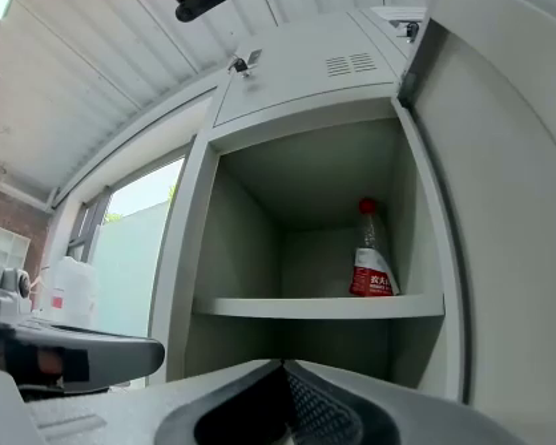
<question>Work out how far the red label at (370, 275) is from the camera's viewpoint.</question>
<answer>12.8 in</answer>
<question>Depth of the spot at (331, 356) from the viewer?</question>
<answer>17.0 in</answer>
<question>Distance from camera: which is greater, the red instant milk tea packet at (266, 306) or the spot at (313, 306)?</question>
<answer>not in this picture</answer>
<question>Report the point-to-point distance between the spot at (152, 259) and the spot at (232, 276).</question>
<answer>53.1 in</answer>
